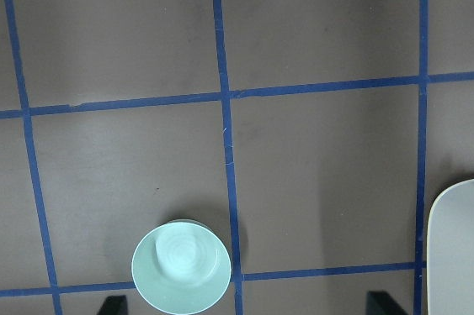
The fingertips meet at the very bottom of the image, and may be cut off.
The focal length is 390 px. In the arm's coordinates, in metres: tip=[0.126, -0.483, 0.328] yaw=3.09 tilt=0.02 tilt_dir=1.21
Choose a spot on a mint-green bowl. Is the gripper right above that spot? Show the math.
Mint-green bowl: pixel (181, 262)
Where the gripper would land: (229, 176)
Error right in the picture ≈ -0.064 m
Error up in the picture ≈ -0.113 m
Picture right, in the arm's axes = (cos(yaw), sin(yaw)) = (cos(3.09), sin(3.09)) = (-0.999, 0.052)
Picture up, in the arm's axes = (-sin(yaw), cos(yaw)) = (-0.052, -0.999)
Move = error right × picture right + error up × picture up = -0.064 × (-0.999, 0.052) + (-0.113) × (-0.052, -0.999) = (0.070, 0.110) m
Target = tip + move = (0.126, -0.483) + (0.070, 0.110) = (0.196, -0.373) m
Distance to move = √(0.070² + 0.110²) = 0.130 m
Lined up (within 0.02 m)? 0.130 ≥ 0.02, so no
